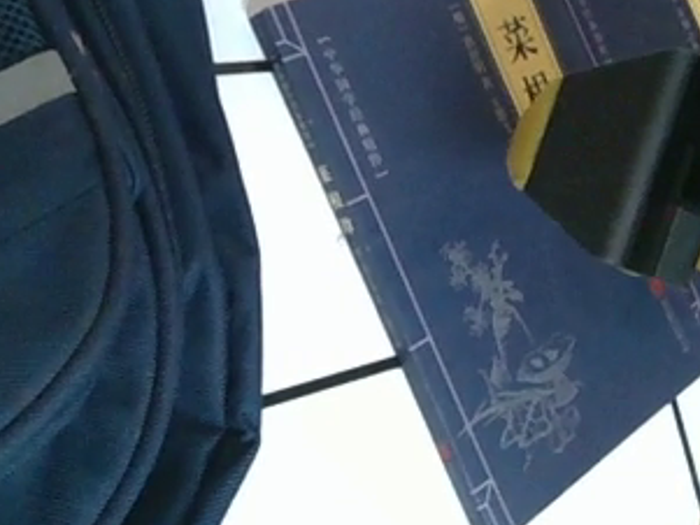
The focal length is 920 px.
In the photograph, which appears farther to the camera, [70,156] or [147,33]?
[147,33]

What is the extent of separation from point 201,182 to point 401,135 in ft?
0.351

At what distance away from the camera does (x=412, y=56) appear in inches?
12.50

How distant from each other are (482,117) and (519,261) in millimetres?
53

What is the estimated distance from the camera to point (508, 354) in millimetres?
319

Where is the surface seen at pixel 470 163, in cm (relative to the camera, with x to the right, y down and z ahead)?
(4.2, -3.5, 32.3)

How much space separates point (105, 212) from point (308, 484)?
0.122m

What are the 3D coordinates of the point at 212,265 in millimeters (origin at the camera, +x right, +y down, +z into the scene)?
(-32, 1, 213)

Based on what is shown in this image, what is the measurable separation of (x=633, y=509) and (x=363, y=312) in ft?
0.440

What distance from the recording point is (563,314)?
0.336 metres

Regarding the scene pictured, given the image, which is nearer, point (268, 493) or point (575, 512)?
point (268, 493)

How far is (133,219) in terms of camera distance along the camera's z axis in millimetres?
192

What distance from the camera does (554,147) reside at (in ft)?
0.866

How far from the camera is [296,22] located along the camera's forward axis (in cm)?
29.4

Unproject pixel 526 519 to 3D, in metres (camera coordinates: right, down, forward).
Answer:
(0.058, 0.084, 0.316)

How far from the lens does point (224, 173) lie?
0.729 feet

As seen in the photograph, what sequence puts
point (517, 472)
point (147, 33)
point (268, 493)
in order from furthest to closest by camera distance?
point (517, 472)
point (268, 493)
point (147, 33)

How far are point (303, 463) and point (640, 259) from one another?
11.1cm

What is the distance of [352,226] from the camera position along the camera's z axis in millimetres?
295

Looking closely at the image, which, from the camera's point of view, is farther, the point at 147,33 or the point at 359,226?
the point at 359,226

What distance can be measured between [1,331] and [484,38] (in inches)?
8.89

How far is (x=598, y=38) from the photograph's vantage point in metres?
0.372

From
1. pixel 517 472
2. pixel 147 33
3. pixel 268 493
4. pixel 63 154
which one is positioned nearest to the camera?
pixel 63 154
